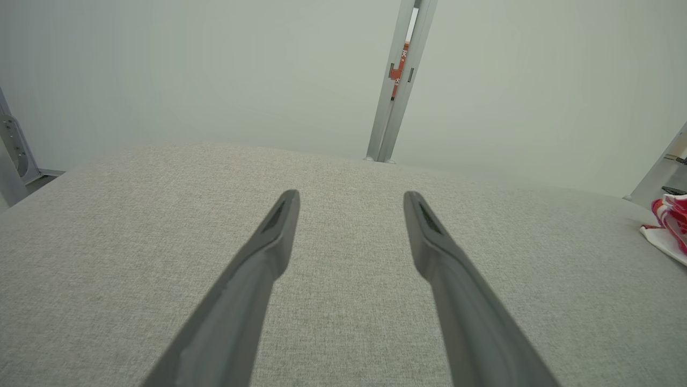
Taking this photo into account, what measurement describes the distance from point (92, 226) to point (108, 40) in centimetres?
60.9

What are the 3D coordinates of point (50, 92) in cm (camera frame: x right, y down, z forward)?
(-76.0, -24.3, 64.1)

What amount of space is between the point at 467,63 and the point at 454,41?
0.223ft

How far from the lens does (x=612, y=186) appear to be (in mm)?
898

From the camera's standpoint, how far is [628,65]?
68.1 cm

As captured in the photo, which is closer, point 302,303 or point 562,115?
point 302,303

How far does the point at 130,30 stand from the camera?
0.585 meters

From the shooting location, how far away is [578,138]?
793 mm

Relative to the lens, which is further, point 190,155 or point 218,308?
point 190,155

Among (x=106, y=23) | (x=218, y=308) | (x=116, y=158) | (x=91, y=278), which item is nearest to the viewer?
(x=218, y=308)

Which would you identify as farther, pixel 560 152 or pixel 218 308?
pixel 560 152

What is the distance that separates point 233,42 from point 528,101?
0.794 metres

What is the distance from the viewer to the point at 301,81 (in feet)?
2.195

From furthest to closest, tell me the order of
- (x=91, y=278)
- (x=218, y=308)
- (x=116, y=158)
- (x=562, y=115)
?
(x=562, y=115)
(x=116, y=158)
(x=91, y=278)
(x=218, y=308)

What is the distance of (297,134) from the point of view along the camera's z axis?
741 millimetres

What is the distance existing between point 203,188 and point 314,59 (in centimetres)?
46.8

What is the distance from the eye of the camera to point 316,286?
22.0cm

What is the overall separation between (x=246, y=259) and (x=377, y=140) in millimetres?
721

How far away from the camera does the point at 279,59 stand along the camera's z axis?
63.8 centimetres

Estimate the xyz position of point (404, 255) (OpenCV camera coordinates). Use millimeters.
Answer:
(63, 71, 264)

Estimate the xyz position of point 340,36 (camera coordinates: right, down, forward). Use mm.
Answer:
(-5, -353, 620)

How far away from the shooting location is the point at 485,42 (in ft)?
2.105

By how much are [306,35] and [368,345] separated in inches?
25.28
